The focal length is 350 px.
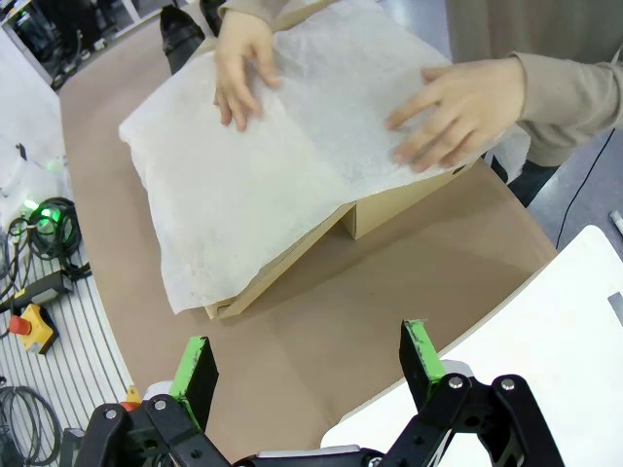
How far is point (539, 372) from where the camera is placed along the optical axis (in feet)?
0.803

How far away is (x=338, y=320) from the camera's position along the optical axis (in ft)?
1.376

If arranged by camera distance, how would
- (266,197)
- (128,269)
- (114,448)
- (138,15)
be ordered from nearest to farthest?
(114,448)
(266,197)
(128,269)
(138,15)

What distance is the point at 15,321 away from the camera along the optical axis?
502mm

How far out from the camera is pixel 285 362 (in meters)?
0.409

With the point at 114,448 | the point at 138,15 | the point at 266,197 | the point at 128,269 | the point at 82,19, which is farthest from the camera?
the point at 138,15

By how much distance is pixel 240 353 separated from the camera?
417 millimetres

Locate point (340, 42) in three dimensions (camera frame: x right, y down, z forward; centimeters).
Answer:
(3.8, -26.6, 42.1)

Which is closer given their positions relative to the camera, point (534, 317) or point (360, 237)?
point (534, 317)

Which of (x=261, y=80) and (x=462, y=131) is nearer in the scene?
(x=462, y=131)

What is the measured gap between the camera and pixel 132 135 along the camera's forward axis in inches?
17.38

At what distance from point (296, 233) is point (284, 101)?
0.538ft

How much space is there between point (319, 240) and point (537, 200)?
1287mm

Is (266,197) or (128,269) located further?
(128,269)

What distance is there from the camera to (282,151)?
38.9 cm

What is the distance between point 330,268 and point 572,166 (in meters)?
1.562

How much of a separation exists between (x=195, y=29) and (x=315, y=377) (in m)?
0.634

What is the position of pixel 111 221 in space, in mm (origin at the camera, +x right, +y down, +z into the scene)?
(-326, -31, 510)

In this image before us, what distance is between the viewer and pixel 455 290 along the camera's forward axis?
0.415m

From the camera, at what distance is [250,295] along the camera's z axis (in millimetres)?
417

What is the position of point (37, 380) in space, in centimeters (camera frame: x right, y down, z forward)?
(-59.7, 30.5, 55.5)

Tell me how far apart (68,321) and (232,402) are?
18.01 inches

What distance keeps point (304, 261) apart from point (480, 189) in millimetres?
268
